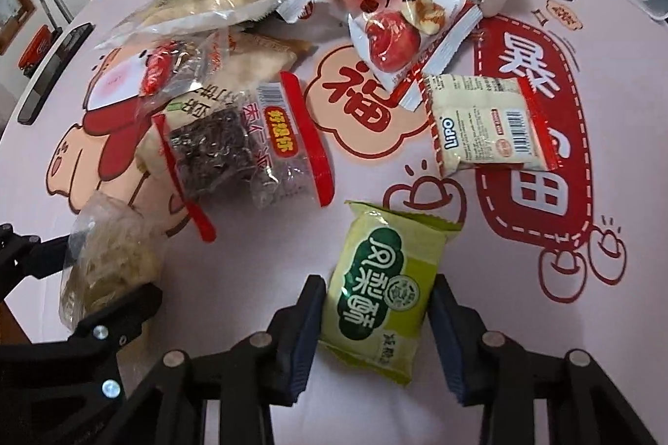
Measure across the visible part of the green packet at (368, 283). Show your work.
Physical size ≈ 3.5 cm
Edges: (334, 272), (427, 303)
Size in pixels = √((427 − 334)² + (303 − 272)²) = 98 px
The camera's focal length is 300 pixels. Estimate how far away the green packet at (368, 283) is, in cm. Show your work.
Depth = focal length × physical size / size in pixels = 300 × 3.5 / 98 = 10.7 cm
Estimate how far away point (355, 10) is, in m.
0.146
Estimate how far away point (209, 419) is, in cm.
10.8
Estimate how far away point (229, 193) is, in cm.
14.8
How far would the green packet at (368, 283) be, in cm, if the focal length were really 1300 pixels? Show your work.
Depth = focal length × physical size / size in pixels = 1300 × 3.5 / 98 = 46.4 cm
